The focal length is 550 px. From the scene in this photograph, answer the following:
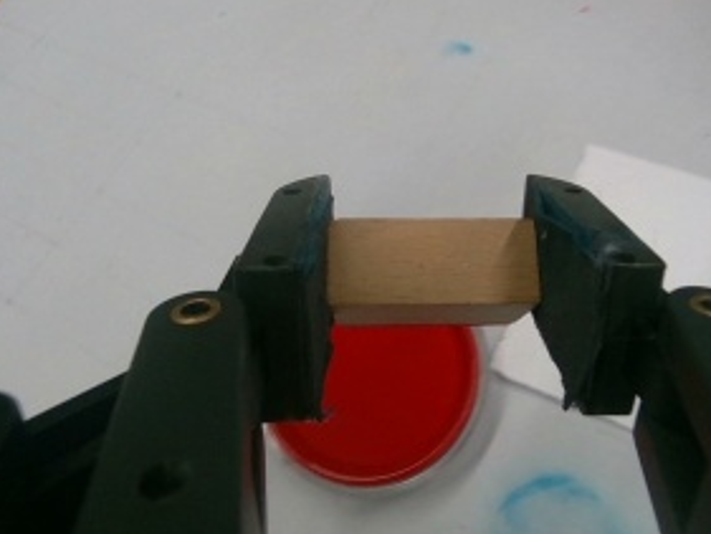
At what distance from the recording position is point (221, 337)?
71 millimetres

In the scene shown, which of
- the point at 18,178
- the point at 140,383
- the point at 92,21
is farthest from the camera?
the point at 92,21

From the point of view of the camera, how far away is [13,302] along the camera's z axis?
0.246m

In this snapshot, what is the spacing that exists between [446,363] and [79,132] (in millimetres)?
215

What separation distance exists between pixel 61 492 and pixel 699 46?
26.7cm

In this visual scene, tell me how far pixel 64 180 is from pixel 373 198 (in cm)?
15.0

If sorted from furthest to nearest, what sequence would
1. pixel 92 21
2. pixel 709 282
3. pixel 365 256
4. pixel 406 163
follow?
pixel 92 21 → pixel 406 163 → pixel 709 282 → pixel 365 256

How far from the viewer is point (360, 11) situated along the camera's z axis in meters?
0.271

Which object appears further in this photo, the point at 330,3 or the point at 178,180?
the point at 330,3

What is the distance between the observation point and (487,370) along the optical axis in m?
0.186

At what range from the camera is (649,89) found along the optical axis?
0.219 m

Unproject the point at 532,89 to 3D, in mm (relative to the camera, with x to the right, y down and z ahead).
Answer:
(77, -77, 231)

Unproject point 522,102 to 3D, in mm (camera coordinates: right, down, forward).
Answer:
(72, -71, 230)

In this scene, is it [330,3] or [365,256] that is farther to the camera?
[330,3]

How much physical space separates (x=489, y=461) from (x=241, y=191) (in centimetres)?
15.0

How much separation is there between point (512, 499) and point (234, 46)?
24.1 cm

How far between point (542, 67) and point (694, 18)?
0.070 m

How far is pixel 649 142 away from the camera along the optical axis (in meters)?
0.210

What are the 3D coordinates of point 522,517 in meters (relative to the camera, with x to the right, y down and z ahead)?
(0.053, 0.079, 0.170)

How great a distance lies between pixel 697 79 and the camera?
0.216 metres

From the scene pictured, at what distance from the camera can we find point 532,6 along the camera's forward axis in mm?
250

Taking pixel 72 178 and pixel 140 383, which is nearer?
pixel 140 383

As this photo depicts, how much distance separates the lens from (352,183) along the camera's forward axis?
0.763 ft
